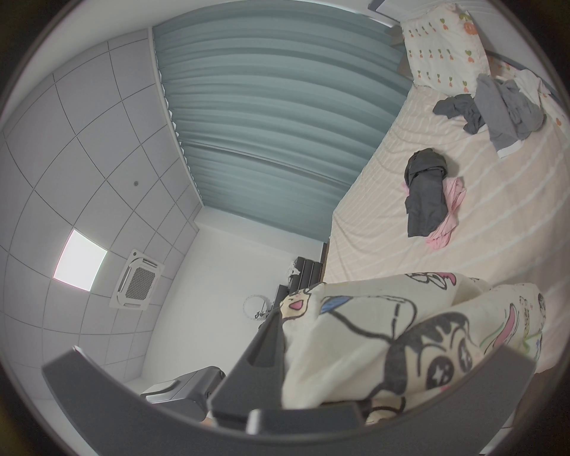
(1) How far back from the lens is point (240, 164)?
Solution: 2.0 meters
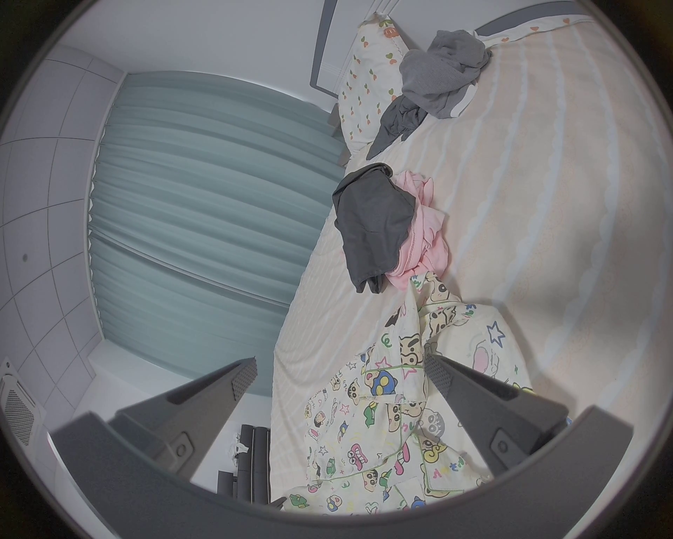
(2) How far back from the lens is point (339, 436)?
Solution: 0.3 meters
